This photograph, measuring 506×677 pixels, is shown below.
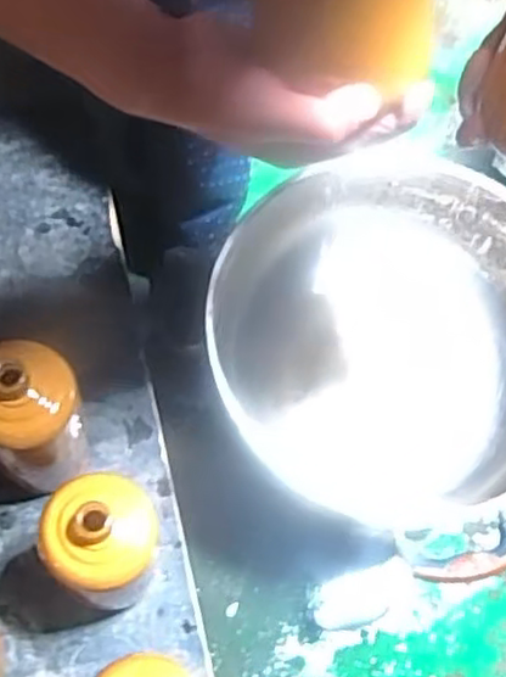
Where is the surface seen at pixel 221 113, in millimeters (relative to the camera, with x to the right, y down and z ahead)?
(-16, -109, 421)

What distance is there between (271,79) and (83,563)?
0.315 metres

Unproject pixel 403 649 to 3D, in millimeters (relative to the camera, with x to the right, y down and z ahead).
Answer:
(148, 305, 775)

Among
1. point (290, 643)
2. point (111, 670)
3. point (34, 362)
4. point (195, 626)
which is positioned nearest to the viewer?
point (111, 670)

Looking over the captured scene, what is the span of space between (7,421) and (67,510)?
80 mm

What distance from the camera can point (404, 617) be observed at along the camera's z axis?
0.786 metres

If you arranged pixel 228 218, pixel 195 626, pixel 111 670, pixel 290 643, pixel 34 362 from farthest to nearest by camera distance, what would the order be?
pixel 228 218 → pixel 290 643 → pixel 195 626 → pixel 34 362 → pixel 111 670

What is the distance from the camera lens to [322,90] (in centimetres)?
41.5

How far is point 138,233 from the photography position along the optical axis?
2.806 feet

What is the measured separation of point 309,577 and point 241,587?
0.070 metres

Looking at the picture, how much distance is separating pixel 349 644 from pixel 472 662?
0.122 meters

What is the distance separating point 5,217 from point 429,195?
40.8 centimetres

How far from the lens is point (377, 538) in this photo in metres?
0.813

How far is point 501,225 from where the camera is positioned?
789 millimetres

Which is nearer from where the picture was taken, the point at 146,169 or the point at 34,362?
the point at 34,362

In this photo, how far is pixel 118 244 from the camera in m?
0.808

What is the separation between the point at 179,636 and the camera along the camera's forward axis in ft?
2.160

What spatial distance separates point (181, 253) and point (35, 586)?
367mm

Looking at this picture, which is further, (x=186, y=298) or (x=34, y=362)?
(x=186, y=298)

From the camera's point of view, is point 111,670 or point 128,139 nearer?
point 111,670

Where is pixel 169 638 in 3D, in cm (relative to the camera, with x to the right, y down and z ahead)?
(-7.0, 25.2, 65.8)

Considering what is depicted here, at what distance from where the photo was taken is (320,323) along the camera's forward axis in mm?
808

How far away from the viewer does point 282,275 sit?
0.793 metres
